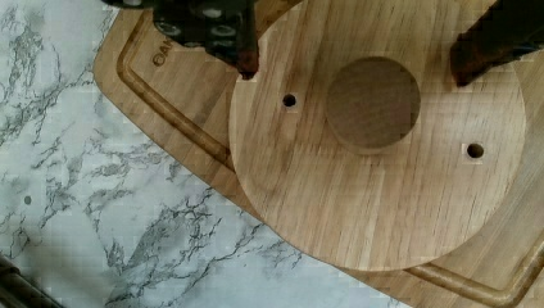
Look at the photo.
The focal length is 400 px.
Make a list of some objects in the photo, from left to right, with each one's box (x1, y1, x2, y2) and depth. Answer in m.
wooden cutting board: [94, 0, 544, 308], 0.241 m
round wooden lid: [230, 0, 526, 271], 0.130 m

